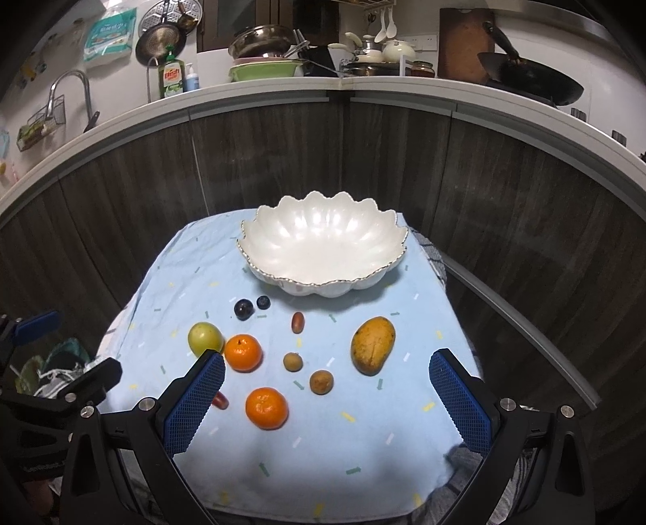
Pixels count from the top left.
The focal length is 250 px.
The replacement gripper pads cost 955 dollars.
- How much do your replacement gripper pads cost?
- They cost 955 dollars.
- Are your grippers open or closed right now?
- They look open.
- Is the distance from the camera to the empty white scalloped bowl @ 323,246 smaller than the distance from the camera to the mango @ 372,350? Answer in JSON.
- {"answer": false}
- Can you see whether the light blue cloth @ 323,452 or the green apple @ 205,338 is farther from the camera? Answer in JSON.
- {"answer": "green apple"}
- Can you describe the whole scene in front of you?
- I'm in a kitchen, facing a table covered with a patterned cloth that holds a white scalloped bowl and a scattering of fruit. Behind it, a curved counter with dark wood-look cabinets carries pots, pans and other kitchenware. Two dark gripper arms with blue textured pads reach in from the lower left and right.
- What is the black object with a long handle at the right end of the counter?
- It is a black frying pan.
